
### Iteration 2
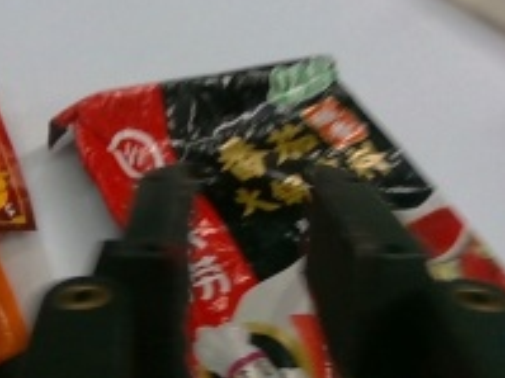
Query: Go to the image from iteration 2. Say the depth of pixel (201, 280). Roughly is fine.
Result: 8 in
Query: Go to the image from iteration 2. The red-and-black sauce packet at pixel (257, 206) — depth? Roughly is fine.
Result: 9 in

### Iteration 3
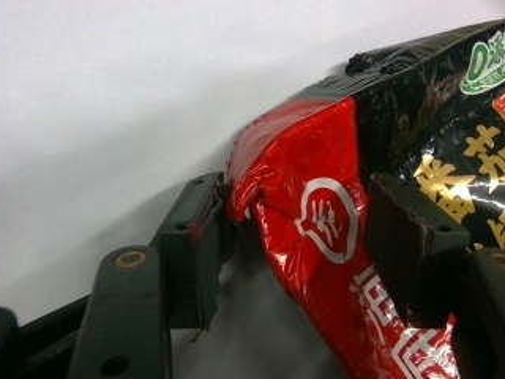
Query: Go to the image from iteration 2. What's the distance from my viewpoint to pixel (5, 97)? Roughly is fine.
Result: 10 in

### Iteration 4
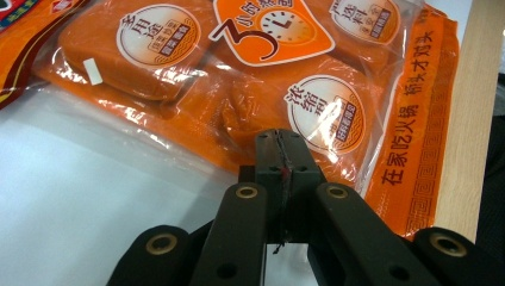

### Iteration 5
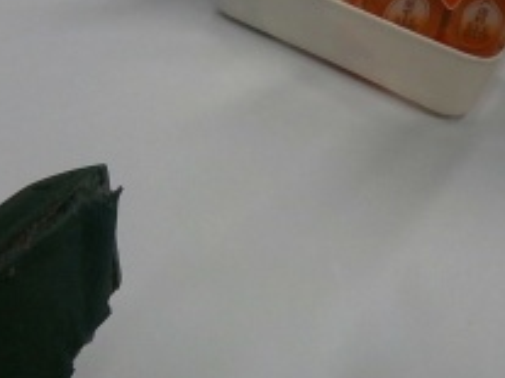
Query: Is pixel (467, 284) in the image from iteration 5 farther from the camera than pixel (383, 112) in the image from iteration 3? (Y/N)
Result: Y
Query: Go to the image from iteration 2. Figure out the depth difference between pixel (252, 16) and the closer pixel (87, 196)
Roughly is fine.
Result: 5 in
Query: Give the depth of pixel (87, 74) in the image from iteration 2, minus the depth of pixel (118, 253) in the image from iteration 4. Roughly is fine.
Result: 7 in
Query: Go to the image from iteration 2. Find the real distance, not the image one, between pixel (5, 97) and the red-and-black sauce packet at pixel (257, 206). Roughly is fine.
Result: 5 in
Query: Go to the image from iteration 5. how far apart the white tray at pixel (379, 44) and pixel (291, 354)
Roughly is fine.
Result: 9 in
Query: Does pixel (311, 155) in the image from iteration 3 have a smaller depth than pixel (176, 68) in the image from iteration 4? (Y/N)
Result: Y
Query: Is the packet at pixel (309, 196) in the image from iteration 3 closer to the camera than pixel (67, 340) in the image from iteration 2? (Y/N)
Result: N
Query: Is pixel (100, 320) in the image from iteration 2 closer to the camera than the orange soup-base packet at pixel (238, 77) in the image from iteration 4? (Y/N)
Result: Y
